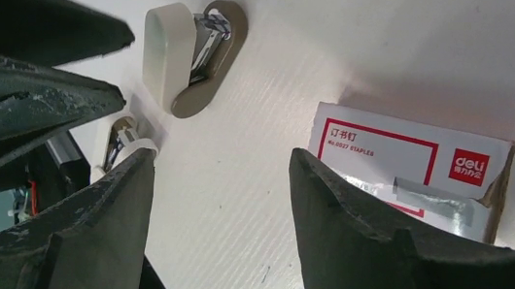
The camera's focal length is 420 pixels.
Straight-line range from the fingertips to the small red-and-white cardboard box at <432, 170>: 0.071 m.
